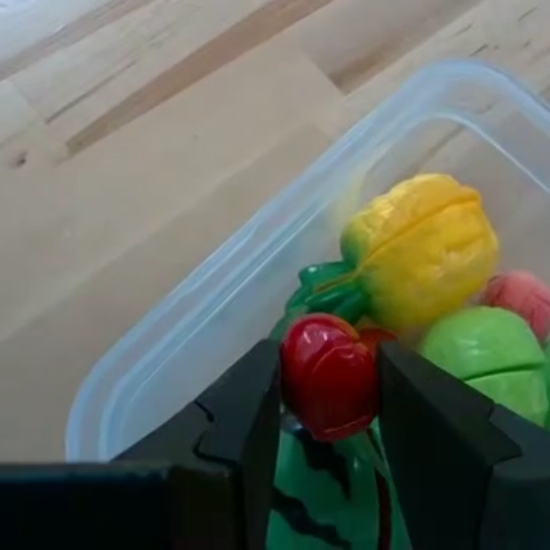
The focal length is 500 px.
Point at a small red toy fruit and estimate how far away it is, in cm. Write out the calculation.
Location: (327, 375)
Edge pixels: (329, 315), (329, 442)
Span in the image = 442 - 315 = 127 px
True span: about 2.6 cm
Depth = focal length * true span / span in the image = 500 * 2.6 / 127 = 10.2 cm
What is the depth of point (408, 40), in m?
0.243
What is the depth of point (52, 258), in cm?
17.9
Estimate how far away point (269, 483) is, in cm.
8.5
